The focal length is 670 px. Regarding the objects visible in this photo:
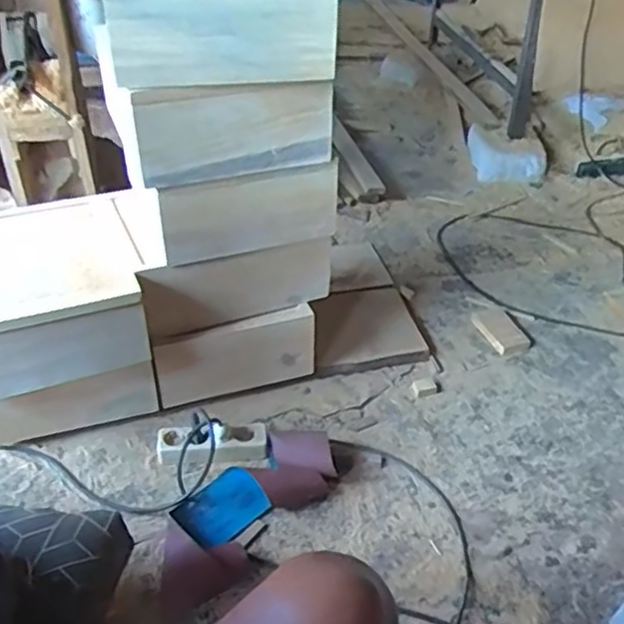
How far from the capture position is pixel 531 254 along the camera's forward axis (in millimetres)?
1663

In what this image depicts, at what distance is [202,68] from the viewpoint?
0.921m

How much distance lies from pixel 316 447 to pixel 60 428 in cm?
44.8

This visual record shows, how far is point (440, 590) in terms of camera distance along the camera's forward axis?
977 mm

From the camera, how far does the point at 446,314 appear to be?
4.854ft

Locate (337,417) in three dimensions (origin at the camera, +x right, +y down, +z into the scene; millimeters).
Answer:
(49, 198, 1252)

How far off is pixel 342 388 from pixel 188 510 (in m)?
0.390

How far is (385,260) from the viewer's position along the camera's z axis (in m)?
1.630

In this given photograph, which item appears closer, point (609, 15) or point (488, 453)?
point (488, 453)

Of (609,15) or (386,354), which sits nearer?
(386,354)

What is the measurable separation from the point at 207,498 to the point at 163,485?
0.086 metres

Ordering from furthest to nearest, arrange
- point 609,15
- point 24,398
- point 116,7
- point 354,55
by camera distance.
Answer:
point 354,55, point 609,15, point 24,398, point 116,7

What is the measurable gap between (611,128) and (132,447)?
169.2cm

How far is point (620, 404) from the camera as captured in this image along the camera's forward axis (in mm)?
1278

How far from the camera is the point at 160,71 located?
3.007ft

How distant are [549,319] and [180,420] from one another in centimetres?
82.7

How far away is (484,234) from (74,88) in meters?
1.026

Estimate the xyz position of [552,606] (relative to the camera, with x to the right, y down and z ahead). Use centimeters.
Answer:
(35.2, 43.0, 97.0)

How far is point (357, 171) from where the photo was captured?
6.261 feet

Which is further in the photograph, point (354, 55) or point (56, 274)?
point (354, 55)

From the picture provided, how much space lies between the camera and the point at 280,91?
974 millimetres

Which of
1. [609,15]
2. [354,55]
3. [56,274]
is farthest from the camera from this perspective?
[354,55]

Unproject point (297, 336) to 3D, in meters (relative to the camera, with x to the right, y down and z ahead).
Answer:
(-0.027, 0.046, 1.238)
